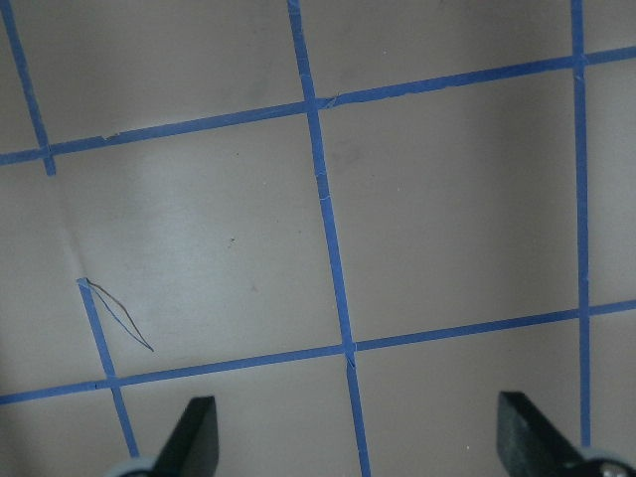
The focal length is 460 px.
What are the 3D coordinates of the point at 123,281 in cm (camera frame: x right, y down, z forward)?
(-19.7, 4.6, 45.1)

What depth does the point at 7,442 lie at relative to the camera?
495mm

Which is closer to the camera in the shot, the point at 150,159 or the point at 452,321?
the point at 150,159

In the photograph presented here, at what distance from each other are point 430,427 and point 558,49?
39.3 centimetres

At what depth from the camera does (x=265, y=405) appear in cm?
48.6

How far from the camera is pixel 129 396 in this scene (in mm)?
482

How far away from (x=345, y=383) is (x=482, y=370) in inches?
5.64

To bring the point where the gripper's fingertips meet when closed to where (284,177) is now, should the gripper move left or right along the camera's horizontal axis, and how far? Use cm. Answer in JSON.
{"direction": "left", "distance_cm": 4.7}

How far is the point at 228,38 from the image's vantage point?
1.306 ft

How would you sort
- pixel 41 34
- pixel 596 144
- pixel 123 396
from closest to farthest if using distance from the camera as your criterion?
pixel 41 34 < pixel 596 144 < pixel 123 396

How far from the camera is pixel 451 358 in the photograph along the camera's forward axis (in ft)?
1.55

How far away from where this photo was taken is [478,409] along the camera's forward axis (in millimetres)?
489

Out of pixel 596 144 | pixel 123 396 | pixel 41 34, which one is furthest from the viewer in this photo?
pixel 123 396

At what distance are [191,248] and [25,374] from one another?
0.744 feet

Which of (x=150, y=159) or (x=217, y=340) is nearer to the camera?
(x=150, y=159)

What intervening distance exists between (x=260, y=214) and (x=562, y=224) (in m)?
0.29

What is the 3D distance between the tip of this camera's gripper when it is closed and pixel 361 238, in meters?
0.29

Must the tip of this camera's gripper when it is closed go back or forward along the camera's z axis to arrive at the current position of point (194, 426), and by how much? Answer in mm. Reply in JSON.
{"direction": "back", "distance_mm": 36}

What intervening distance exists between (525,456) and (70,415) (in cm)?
50.5

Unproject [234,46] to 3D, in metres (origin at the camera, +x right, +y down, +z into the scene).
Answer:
(-0.078, -0.165, 0.400)

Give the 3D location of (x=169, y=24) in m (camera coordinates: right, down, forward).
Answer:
(-0.133, -0.182, 0.395)

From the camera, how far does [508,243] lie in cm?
44.5

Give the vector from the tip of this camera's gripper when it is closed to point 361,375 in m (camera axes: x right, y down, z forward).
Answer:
(0.028, 0.086, 0.318)

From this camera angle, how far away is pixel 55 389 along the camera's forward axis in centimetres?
47.9

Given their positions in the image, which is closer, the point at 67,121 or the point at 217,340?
the point at 67,121

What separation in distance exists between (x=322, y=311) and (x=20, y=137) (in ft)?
1.06

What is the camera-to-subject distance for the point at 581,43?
0.40 meters
